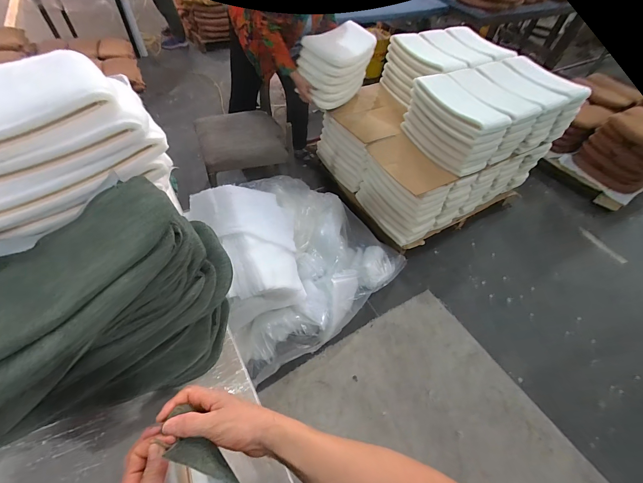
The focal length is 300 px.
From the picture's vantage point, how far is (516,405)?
1.239 metres

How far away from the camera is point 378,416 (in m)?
1.190

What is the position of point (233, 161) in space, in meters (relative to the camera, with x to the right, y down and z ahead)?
(-0.456, -0.415, 1.546)

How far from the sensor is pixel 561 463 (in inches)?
44.63

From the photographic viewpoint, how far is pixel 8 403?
0.385m

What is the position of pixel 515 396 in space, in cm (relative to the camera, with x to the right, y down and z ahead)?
(81.2, 65.2, 125.3)

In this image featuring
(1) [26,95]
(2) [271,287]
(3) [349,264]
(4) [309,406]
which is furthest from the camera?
(3) [349,264]

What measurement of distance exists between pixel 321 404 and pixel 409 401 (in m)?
0.365

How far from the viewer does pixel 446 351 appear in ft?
4.468

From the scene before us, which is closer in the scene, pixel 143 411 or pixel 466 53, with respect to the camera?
pixel 143 411

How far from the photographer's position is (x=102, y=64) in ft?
7.098

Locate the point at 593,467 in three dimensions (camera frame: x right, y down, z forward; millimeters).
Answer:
(1004, 836, 1104)

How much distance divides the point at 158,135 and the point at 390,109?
1.407 meters

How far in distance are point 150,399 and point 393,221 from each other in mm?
1358

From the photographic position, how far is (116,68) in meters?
2.159

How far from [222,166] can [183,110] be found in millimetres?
1326

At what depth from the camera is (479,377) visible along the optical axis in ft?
4.169

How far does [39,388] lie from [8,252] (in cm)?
28.7

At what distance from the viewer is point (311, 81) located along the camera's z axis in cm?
151.1

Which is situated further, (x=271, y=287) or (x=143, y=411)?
(x=271, y=287)

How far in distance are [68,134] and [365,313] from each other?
128.2 centimetres

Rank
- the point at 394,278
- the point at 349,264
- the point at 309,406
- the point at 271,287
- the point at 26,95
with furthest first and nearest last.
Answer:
1. the point at 394,278
2. the point at 349,264
3. the point at 309,406
4. the point at 271,287
5. the point at 26,95
